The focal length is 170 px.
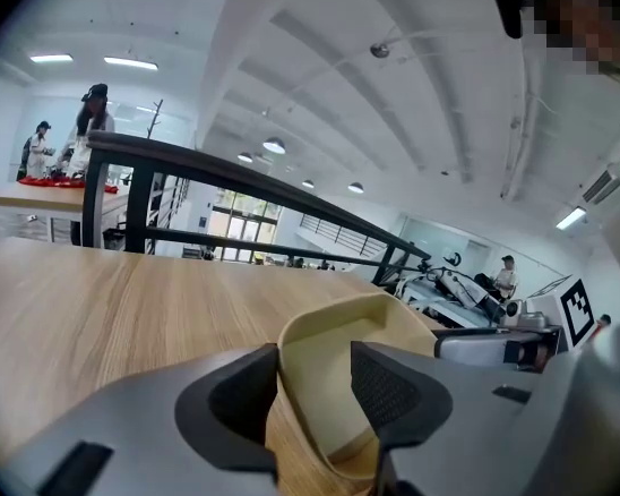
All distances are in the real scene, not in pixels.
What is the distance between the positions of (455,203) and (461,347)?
231.96 inches

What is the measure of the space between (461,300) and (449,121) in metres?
3.323

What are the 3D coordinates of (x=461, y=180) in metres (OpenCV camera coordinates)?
(4.351, -2.043, 3.844)

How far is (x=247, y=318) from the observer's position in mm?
263

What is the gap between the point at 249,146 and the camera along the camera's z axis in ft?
19.426

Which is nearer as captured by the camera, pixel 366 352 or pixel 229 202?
pixel 366 352

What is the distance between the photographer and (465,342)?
99 mm

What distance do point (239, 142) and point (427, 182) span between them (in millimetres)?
6664

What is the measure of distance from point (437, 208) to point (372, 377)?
5.912m

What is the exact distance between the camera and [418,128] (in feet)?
10.161

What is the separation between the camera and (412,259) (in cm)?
495.4

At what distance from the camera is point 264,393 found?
0.070 meters

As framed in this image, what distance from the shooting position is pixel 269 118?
434.4cm

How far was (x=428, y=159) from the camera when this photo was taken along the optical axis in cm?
403.6

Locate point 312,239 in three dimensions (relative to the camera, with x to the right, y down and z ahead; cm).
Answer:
(12.7, -39.6, 792.7)

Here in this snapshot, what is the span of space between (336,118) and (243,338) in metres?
5.149

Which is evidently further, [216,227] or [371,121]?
[216,227]

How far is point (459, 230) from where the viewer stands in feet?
13.094

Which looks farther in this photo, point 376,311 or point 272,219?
point 272,219

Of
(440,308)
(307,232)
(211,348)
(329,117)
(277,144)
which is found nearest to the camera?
(211,348)

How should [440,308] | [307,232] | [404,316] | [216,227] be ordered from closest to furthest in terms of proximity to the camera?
1. [404,316]
2. [440,308]
3. [216,227]
4. [307,232]

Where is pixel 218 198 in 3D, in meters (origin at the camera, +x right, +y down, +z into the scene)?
(-3.772, -2.070, 6.614)

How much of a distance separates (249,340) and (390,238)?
1.148 metres
